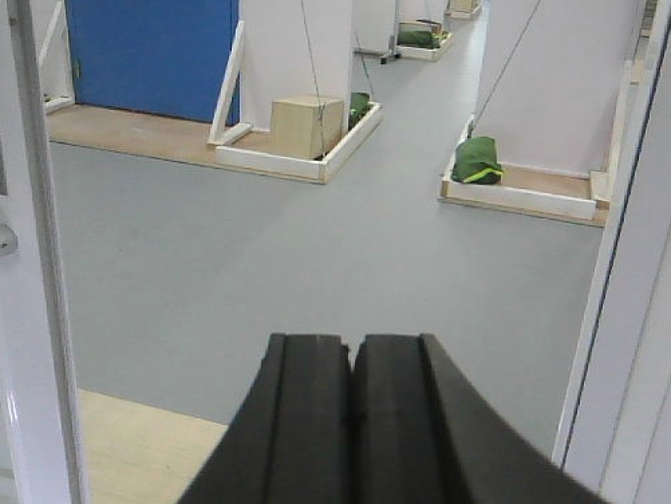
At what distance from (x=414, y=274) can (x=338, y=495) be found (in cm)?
217.9

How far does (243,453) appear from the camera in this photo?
87 millimetres

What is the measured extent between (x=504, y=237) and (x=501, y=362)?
2.607 ft

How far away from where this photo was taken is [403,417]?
95 mm

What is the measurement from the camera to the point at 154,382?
1.67m

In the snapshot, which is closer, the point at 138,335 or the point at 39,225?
the point at 39,225

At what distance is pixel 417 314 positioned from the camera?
2.02m

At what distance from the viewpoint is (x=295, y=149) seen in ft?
9.79

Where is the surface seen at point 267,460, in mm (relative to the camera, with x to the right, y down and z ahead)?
(-8, 26, 84)

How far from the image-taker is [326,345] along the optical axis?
0.11m

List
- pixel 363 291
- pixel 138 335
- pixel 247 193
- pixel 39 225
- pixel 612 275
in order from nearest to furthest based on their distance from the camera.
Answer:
pixel 612 275 < pixel 39 225 < pixel 138 335 < pixel 363 291 < pixel 247 193

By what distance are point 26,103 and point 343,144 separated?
2585 millimetres

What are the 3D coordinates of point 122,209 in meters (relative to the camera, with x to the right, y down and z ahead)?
(-0.816, -0.163, 2.554)

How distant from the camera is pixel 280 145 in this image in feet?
9.84

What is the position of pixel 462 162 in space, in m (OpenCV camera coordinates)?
(0.542, -0.383, 2.820)

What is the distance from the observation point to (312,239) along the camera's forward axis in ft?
7.94

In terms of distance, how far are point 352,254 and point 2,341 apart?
64.95 inches

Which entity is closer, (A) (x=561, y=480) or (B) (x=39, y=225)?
(A) (x=561, y=480)

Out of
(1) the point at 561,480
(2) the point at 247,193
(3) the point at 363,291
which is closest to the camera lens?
(1) the point at 561,480

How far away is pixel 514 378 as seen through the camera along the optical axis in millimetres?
1785

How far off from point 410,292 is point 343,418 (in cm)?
205.0

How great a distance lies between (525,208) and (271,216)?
3.484 feet
